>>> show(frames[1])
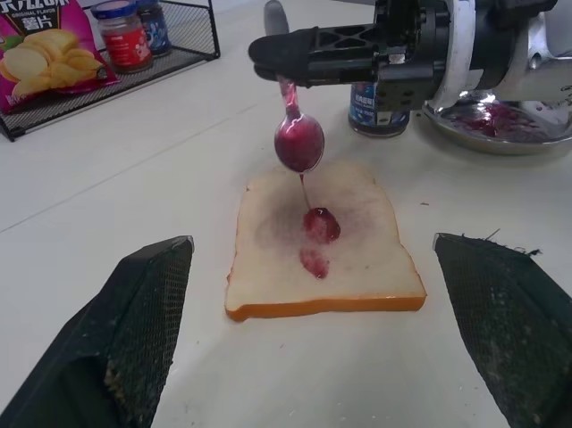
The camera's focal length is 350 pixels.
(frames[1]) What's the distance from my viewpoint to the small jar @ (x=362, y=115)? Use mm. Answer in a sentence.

Along the camera's viewing axis, the small jar @ (x=362, y=115) is 326 mm out.

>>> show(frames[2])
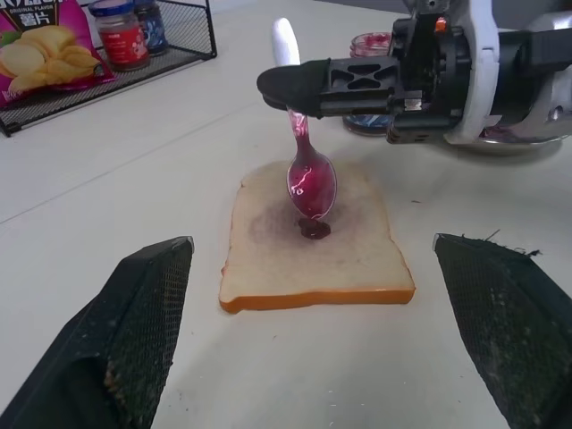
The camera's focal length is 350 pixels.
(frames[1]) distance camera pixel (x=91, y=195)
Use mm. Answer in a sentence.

Relative to the camera, pixel (x=91, y=195) sits at a depth of 287 mm.

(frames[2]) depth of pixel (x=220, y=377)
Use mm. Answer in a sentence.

Looking through the camera, pixel (x=220, y=377) is about 169 mm away.

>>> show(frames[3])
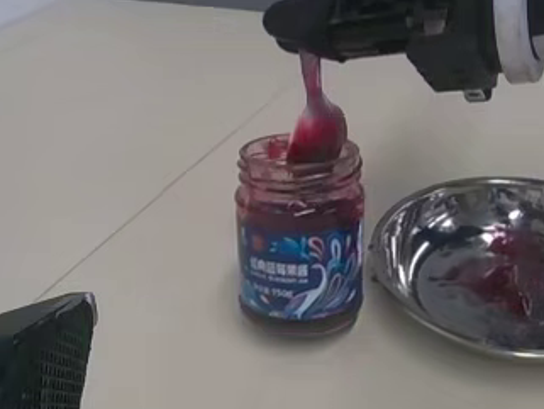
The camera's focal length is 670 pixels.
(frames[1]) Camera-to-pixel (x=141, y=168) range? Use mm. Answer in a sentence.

The camera depth at pixel (x=141, y=168) is 313 mm.

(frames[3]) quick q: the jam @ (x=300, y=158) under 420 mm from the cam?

yes

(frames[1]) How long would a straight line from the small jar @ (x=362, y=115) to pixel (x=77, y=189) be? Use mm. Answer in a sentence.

The Euclidean distance from the small jar @ (x=362, y=115) to pixel (x=77, y=189) measures 258 mm.

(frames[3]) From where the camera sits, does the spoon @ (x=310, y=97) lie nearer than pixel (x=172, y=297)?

yes

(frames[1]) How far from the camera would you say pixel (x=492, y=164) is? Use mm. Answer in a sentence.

The z-distance from the camera to pixel (x=492, y=164) is 291 mm.

